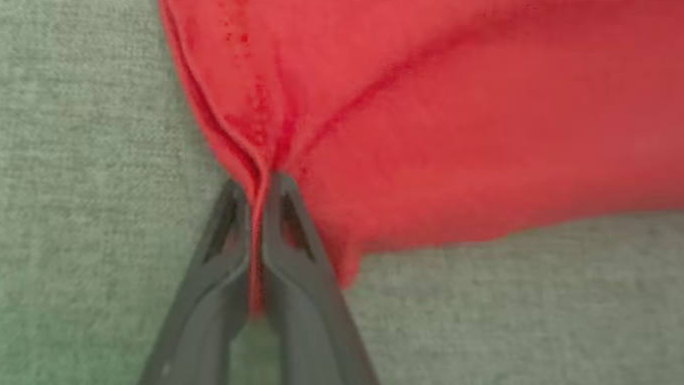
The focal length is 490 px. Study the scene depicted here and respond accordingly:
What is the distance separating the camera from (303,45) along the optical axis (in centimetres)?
10.8

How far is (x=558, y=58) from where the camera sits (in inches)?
4.94

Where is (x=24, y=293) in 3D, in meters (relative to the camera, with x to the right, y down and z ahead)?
(-0.058, 0.019, 0.081)

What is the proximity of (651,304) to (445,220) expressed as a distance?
0.05 metres

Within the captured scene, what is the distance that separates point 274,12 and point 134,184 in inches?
1.98

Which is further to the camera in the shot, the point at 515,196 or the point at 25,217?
the point at 515,196

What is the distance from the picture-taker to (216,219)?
0.09 m

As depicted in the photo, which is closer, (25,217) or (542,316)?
(25,217)

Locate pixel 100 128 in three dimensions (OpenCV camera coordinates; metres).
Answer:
(-0.049, -0.013, 0.093)

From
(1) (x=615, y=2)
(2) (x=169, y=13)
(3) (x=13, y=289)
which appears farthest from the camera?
(1) (x=615, y=2)

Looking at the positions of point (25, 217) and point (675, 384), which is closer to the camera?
point (25, 217)

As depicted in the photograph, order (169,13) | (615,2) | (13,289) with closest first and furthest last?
(13,289), (169,13), (615,2)

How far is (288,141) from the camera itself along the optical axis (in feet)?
0.33

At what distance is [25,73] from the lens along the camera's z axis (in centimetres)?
9.0

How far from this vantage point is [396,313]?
102mm

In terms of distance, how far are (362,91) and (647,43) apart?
77 millimetres

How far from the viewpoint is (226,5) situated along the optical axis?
10.5 centimetres

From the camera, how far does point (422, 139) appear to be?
111mm

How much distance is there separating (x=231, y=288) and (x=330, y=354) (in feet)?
0.06

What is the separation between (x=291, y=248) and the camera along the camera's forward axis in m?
0.09

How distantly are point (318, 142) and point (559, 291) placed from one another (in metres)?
0.06

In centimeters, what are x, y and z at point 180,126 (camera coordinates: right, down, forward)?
(-3.4, -1.4, 9.8)

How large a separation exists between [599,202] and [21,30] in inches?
5.28
